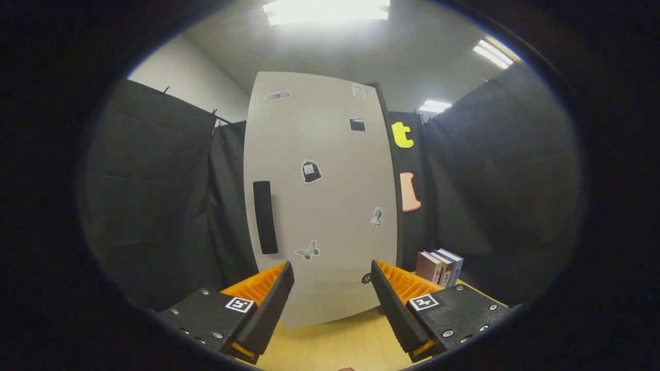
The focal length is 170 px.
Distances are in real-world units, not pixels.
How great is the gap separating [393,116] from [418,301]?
57.81 inches

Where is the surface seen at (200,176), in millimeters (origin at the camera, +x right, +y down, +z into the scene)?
(-868, -118, 841)

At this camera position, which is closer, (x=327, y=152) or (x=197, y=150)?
(x=327, y=152)

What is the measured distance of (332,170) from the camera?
325mm

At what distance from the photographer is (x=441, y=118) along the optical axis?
0.968 m

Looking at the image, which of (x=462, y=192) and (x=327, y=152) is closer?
(x=327, y=152)

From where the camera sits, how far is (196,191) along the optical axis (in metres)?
0.788

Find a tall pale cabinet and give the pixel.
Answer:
[322, 201]

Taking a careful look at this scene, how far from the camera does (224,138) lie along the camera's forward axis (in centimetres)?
98.5

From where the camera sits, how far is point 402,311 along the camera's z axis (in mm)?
61

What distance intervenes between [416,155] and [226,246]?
4.965 ft

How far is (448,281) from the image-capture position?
0.442m

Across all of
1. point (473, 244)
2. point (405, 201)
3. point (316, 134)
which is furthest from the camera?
point (405, 201)

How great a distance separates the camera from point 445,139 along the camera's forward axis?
0.971 metres

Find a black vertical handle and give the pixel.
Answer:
[265,217]

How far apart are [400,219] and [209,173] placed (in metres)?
1.159

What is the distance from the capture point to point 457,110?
78.7 cm

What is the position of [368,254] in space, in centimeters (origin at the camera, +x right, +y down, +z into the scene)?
(7.5, 15.9, 34.6)

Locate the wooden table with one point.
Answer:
(335, 342)

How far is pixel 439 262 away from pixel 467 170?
0.708m
